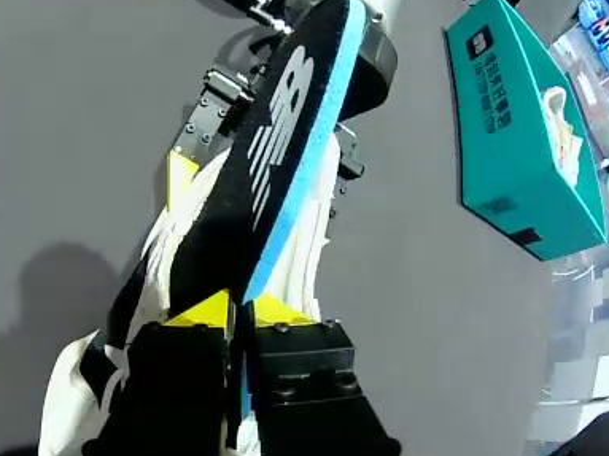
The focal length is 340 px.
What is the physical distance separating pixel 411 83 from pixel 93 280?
1.402 ft

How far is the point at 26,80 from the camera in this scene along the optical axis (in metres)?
0.181

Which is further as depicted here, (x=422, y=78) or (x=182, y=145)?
(x=422, y=78)

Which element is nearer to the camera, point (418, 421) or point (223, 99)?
point (223, 99)

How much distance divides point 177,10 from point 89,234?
0.761ft

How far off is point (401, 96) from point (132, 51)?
1.035 ft

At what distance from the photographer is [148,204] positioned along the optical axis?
22.1 cm

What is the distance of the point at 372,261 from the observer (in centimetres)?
31.0

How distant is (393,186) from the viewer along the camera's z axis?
344mm

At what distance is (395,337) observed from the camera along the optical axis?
0.307 meters

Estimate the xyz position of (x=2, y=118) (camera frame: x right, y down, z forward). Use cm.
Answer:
(-22.7, -7.4, 16.9)

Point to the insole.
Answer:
(291, 115)

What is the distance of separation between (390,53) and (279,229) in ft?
0.455

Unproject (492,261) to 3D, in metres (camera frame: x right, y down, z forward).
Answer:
(0.261, 0.056, 0.416)

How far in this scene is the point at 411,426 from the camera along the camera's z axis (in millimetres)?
300

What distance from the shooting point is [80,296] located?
0.611ft

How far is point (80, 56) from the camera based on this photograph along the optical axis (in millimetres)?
208

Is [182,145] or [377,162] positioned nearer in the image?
[182,145]
